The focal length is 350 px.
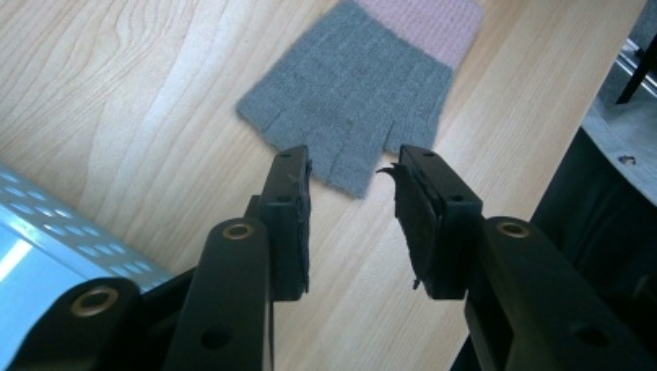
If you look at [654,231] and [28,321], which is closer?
[28,321]

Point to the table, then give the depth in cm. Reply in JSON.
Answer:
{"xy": [108, 85], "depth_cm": 19.7}

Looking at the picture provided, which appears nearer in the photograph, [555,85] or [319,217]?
[319,217]

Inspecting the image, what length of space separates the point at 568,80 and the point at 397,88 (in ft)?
0.454

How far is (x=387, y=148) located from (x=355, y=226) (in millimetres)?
51

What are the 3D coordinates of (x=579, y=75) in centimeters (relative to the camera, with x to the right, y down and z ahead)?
(18.5, -8.1, 25.6)

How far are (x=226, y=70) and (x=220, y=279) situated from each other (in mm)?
176

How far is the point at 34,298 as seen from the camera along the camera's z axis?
17.8 cm

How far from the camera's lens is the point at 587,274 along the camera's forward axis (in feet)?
0.792

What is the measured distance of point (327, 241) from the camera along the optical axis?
0.209 metres

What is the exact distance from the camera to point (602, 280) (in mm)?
239

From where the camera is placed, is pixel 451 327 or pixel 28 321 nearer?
pixel 28 321

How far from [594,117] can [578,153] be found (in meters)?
0.036

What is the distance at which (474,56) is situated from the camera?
24.2 cm

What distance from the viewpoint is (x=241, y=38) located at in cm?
21.5

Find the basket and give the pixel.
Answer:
(34, 248)

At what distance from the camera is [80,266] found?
0.113 metres

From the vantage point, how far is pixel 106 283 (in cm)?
6.1

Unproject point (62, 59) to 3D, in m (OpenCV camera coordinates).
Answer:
(-0.149, -0.071, 0.195)
